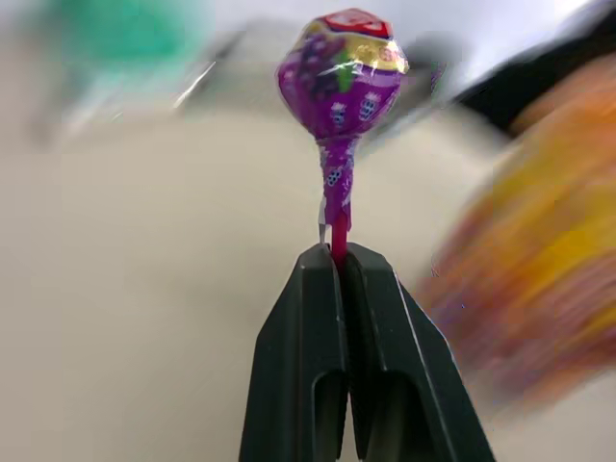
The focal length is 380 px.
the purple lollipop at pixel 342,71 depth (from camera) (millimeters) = 84
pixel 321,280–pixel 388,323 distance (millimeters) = 15
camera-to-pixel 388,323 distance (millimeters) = 64
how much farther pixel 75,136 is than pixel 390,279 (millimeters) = 223
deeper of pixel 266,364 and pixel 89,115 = pixel 89,115
